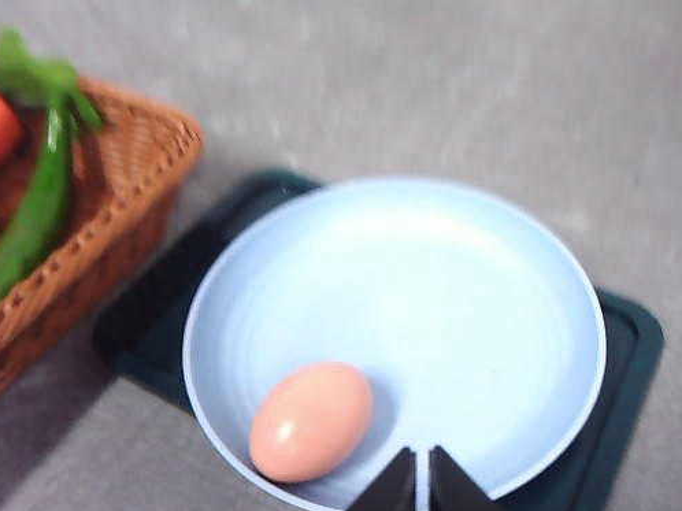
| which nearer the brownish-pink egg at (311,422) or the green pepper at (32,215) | brownish-pink egg |
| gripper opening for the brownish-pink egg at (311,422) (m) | 0.06 |
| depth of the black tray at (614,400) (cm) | 30 |
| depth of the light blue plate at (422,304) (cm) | 33 |
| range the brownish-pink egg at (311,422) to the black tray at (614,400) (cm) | 15 |
